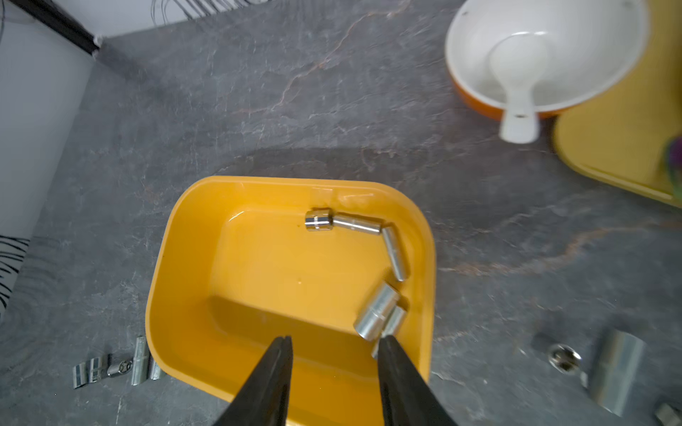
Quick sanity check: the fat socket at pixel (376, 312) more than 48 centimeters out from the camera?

Nope.

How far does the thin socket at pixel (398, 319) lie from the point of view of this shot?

Close to 20.0 centimeters.

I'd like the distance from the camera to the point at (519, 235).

It's about 19.7 centimeters away.

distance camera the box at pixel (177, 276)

Around 24.1 centimeters.

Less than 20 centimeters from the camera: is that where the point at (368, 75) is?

Nope.

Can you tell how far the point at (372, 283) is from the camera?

Around 22.3 centimeters.

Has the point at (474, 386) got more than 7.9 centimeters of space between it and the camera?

Yep.

